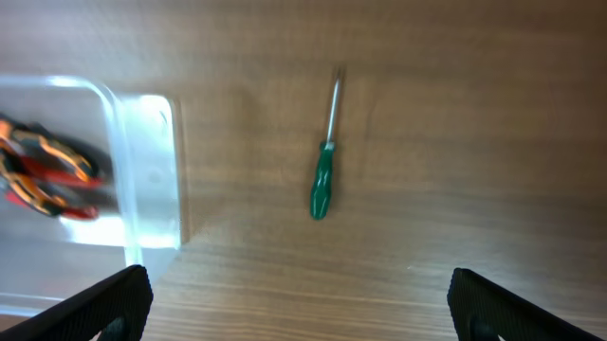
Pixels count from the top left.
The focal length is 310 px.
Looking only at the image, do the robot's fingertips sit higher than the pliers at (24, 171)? No
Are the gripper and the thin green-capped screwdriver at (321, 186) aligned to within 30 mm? No
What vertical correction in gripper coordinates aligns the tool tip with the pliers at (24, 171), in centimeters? down 5.8
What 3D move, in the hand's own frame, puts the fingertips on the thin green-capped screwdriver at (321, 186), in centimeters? right 1.7 / down 5.7 / forward 17.4
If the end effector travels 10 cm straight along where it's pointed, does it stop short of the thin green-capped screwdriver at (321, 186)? Yes
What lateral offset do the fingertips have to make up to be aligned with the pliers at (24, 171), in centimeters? left 27.9
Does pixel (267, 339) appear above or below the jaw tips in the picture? Below
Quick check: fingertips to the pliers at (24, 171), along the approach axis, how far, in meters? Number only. 0.203
